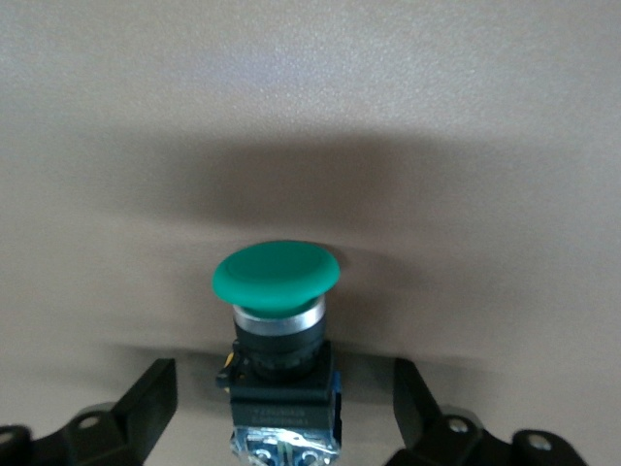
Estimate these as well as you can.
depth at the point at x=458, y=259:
13.0 centimeters
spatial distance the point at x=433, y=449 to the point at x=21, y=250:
15.7 centimeters
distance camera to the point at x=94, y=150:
12.9 centimeters
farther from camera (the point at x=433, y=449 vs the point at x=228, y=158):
the point at x=228, y=158
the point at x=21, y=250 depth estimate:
14.2 centimeters
